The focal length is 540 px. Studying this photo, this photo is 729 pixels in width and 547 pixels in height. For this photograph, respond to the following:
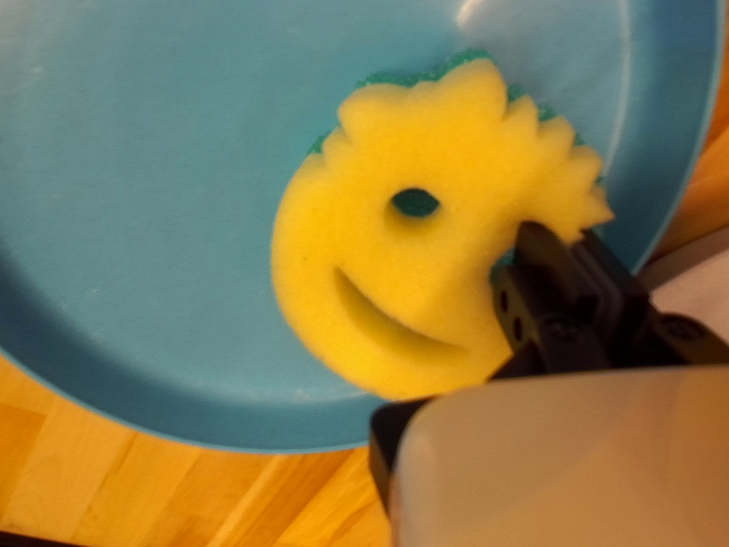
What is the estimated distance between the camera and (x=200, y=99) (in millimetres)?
167

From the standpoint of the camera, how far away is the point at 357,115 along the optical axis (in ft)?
0.444

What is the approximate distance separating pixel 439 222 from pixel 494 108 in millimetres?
34

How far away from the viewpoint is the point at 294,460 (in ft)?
0.901

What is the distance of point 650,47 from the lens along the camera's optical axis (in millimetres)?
177

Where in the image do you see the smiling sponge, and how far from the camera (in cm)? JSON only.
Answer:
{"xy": [420, 278], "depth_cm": 15.7}

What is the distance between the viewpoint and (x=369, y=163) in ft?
0.462

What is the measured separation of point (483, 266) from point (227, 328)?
0.367 ft

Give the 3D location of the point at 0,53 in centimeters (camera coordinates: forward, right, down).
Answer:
(15.0, -10.6, -6.4)

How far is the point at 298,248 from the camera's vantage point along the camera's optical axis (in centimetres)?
15.2

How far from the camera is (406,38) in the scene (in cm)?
16.8

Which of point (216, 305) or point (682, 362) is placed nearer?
point (682, 362)

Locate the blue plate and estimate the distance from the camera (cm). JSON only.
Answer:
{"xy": [116, 213], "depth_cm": 18.3}

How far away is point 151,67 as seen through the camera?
0.160 metres

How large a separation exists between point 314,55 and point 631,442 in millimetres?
140

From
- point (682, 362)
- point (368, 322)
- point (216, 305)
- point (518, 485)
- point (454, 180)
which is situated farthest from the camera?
point (216, 305)

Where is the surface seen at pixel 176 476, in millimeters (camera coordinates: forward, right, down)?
(268, -95, 103)

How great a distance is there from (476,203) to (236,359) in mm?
129

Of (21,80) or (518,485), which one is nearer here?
(518,485)
